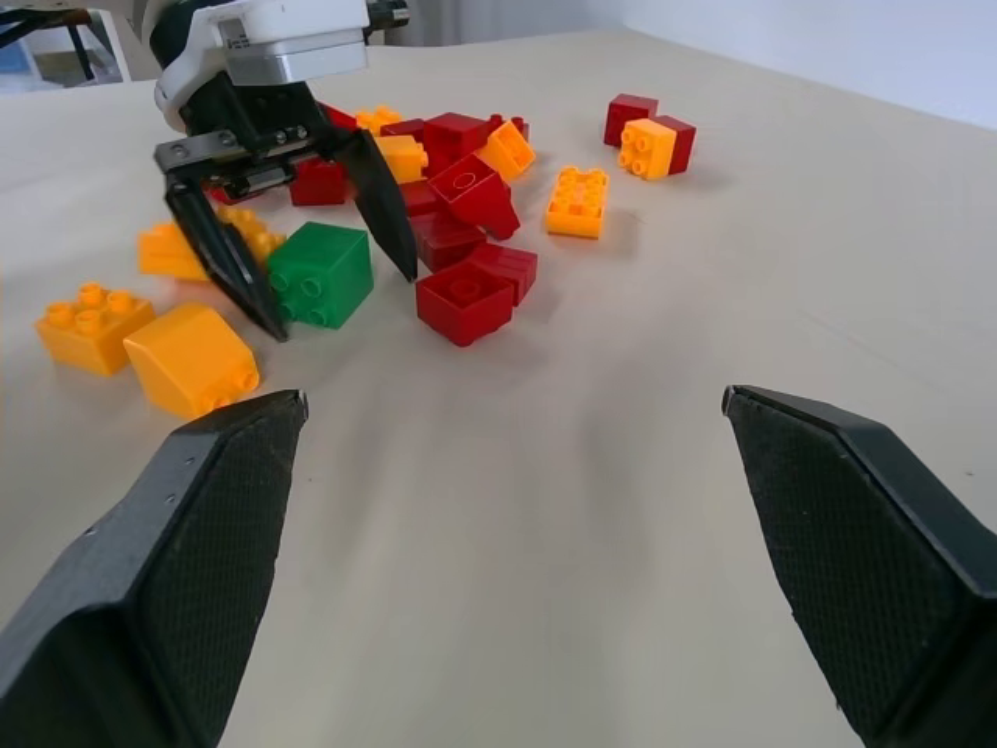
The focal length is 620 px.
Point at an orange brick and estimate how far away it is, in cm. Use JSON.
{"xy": [81, 331], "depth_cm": 22.6}
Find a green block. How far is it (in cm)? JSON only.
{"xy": [320, 271], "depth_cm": 24.7}
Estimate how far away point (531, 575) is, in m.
0.180
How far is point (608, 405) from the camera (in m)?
0.240
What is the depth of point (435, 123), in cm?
35.7
